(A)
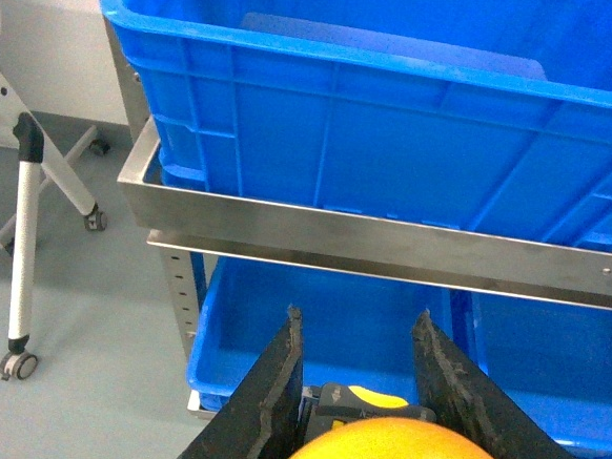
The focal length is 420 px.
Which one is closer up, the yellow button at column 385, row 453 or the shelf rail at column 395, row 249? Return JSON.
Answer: {"estimate": "yellow button"}
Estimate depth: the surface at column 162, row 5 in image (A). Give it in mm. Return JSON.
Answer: {"estimate_mm": 300}
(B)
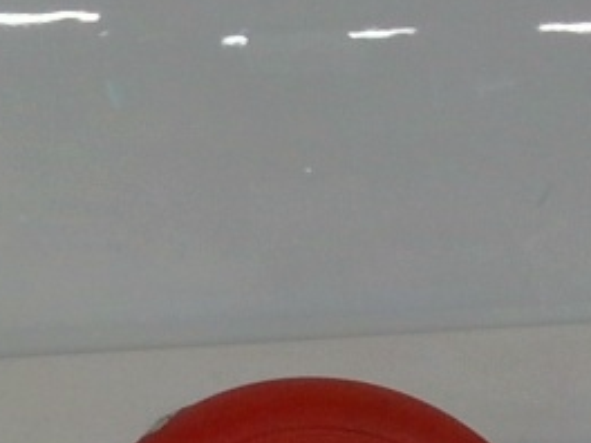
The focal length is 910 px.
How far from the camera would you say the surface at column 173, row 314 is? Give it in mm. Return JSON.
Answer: {"estimate_mm": 578}
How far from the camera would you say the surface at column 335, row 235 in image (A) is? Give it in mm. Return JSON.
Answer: {"estimate_mm": 360}
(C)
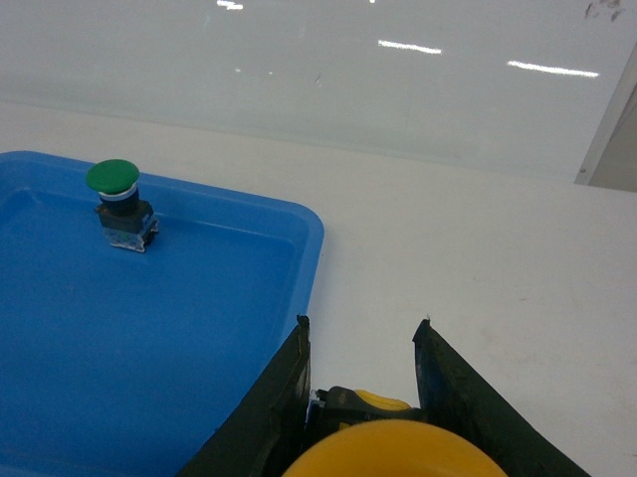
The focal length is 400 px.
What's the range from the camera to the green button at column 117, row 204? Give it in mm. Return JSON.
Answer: {"estimate_mm": 305}
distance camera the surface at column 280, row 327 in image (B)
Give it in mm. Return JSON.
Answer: {"estimate_mm": 591}
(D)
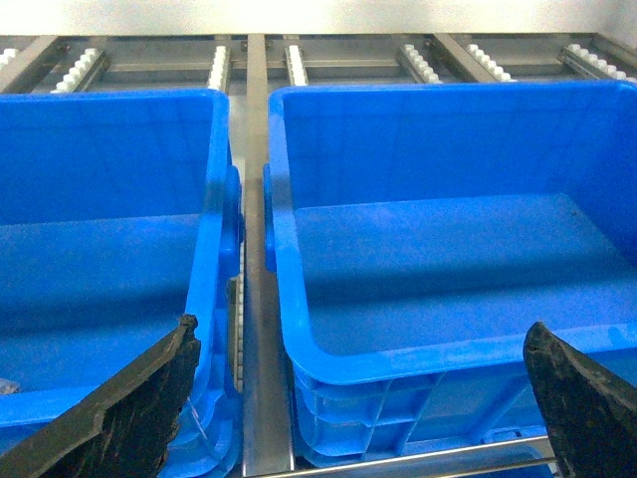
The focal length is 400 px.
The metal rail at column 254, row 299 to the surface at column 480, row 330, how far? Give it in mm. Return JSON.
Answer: {"estimate_mm": 236}
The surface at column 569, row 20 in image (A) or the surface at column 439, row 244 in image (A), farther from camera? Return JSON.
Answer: {"estimate": "surface at column 569, row 20 in image (A)"}
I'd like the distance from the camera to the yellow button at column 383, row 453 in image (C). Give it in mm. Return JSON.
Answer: {"estimate_mm": 61}
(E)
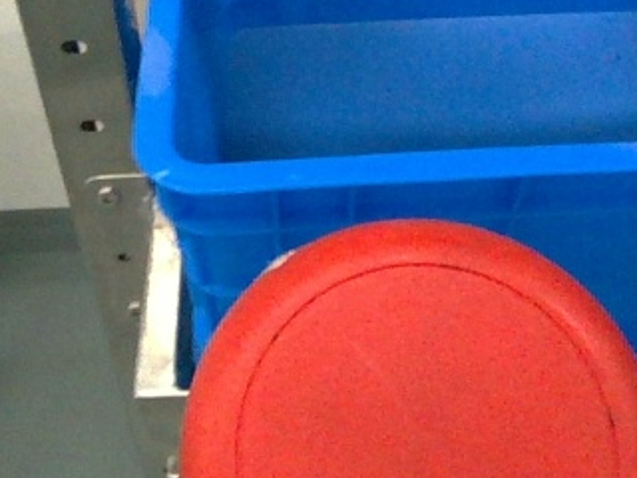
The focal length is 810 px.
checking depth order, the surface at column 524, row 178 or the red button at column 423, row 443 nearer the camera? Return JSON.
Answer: {"estimate": "red button at column 423, row 443"}
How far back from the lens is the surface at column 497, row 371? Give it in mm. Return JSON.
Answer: {"estimate_mm": 66}
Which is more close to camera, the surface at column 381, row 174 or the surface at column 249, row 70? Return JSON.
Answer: {"estimate": "surface at column 381, row 174"}
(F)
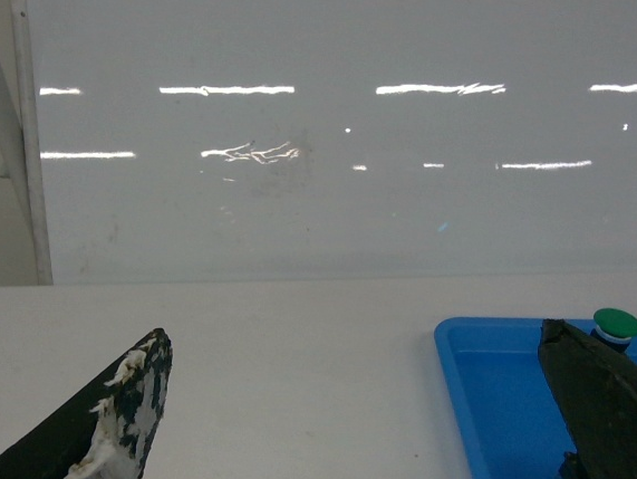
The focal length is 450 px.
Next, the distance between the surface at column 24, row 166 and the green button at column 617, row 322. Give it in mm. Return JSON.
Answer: {"estimate_mm": 716}
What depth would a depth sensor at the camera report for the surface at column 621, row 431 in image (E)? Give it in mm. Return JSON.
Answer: {"estimate_mm": 64}
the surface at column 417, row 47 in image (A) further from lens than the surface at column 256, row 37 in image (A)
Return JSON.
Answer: {"estimate": true}
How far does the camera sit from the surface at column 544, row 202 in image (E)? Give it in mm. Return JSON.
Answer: {"estimate_mm": 292}
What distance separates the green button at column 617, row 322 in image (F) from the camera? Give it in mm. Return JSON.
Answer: {"estimate_mm": 403}
